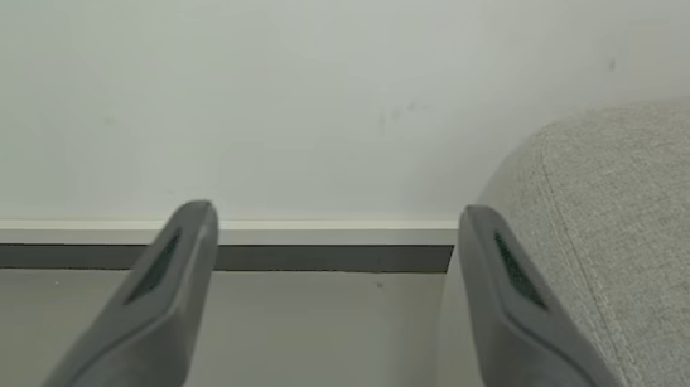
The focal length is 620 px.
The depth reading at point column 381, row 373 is 603 mm.
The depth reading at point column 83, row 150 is 639 mm.
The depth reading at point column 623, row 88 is 563 mm.
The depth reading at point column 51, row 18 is 559 mm.
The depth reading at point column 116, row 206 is 680 mm.
